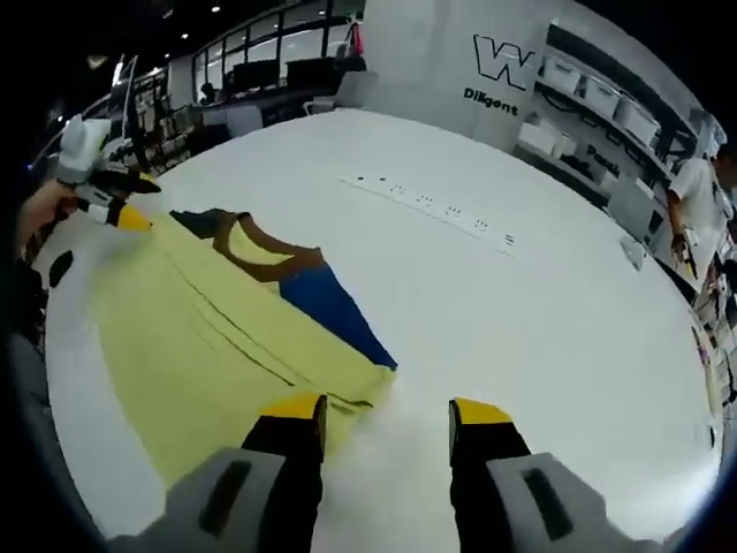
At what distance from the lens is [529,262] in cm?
26.6

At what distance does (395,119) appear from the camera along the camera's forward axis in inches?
28.62

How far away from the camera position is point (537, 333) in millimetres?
197

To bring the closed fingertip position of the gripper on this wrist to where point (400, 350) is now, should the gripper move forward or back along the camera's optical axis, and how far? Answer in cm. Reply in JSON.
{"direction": "forward", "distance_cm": 4.5}

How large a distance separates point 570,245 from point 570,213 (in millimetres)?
192

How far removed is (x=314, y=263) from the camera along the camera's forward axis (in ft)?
0.692

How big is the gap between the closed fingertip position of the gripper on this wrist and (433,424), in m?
0.043

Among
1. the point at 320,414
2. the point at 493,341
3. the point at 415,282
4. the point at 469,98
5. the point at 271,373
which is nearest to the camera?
the point at 320,414

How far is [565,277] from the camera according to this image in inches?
10.30

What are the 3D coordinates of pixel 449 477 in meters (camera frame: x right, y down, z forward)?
(0.043, 0.120, 0.115)

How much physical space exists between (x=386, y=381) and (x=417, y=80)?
2.572 m

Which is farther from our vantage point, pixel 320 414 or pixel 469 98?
pixel 469 98

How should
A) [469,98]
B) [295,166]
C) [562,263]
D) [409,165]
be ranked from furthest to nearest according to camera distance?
[469,98] → [409,165] → [295,166] → [562,263]

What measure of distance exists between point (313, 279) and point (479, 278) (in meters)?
0.160

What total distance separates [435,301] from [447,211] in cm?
15.8

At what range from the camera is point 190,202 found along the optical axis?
0.896 ft

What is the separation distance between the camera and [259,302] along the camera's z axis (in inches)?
7.02

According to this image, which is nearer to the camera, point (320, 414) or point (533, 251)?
point (320, 414)

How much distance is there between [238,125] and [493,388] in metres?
2.430

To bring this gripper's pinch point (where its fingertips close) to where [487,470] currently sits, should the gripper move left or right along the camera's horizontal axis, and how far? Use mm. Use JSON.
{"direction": "right", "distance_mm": 20}

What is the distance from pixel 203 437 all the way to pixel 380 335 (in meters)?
0.152

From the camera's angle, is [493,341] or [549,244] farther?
[549,244]

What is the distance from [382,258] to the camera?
0.232 m

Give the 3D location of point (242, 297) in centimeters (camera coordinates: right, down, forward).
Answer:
(-11.5, 0.8, 17.8)

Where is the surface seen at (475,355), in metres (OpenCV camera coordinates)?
(0.073, 0.053, 0.176)

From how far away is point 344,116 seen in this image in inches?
26.85

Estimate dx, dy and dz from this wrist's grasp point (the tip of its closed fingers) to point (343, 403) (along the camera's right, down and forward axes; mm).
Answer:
(-35, 16, 9)
